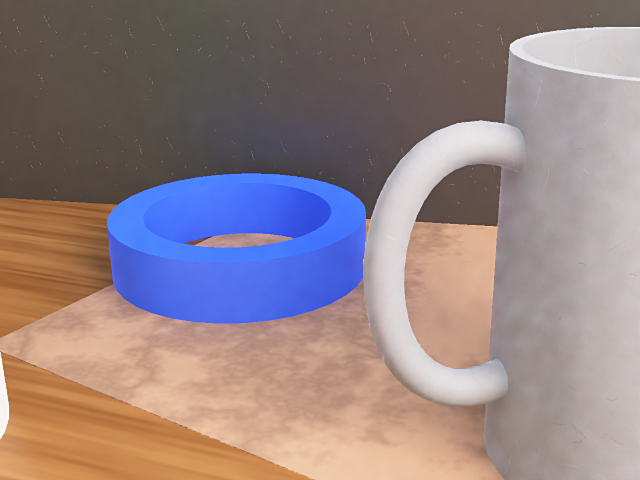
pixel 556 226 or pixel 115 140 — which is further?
pixel 115 140

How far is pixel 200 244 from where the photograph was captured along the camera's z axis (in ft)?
1.299

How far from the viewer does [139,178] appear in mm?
439

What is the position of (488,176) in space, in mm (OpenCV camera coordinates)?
(76, -29, 405)

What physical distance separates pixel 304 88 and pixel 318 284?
113 mm

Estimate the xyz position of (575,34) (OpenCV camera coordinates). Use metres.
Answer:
(0.068, -0.055, 0.240)

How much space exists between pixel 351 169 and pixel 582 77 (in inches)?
9.16

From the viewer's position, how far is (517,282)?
218 millimetres

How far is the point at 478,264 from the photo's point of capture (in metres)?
0.372

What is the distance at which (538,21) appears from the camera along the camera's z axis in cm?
37.6

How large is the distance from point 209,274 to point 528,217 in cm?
14.0

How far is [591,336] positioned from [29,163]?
0.326m

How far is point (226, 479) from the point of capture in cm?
24.0

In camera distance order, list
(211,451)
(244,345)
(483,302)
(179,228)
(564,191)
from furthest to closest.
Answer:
(179,228) → (483,302) → (244,345) → (211,451) → (564,191)

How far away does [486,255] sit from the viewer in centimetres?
38.1

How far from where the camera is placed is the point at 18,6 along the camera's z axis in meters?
0.419

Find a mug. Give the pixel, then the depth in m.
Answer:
[543,261], 0.208 m

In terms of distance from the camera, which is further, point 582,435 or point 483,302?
point 483,302
